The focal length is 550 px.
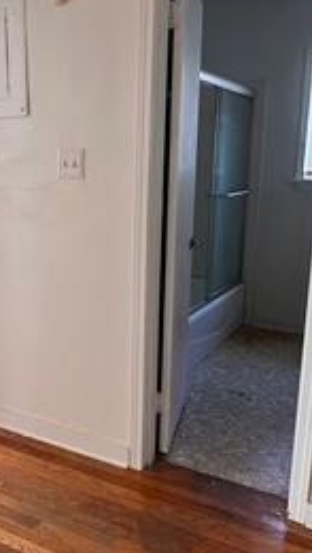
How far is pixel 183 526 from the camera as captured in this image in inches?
79.3

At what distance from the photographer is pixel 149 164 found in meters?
2.07

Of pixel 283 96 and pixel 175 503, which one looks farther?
pixel 283 96

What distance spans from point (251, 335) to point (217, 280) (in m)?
0.56

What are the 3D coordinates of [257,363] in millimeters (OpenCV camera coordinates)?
(639, 564, 3634)

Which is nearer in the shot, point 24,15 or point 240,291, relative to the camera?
point 24,15

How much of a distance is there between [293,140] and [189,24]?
2211 mm

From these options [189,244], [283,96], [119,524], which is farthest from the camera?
[283,96]

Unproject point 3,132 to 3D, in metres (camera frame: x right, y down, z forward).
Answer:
(-0.67, -0.63, 2.33)

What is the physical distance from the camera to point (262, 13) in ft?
13.7

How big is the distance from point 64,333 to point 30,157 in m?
0.78

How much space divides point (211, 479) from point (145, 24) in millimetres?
1799

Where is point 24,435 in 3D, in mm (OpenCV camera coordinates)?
(-641, 767, 2577)

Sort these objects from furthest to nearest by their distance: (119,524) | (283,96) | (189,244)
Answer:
(283,96) > (189,244) > (119,524)

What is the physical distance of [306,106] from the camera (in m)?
4.13

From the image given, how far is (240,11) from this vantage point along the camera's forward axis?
167 inches

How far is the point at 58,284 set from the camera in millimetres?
2359

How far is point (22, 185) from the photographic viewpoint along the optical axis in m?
2.35

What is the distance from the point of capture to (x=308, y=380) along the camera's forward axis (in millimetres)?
1976

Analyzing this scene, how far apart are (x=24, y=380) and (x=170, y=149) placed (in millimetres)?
1255

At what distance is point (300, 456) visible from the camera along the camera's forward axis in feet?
6.67

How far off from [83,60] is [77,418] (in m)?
1.52

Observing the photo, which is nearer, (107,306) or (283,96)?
(107,306)
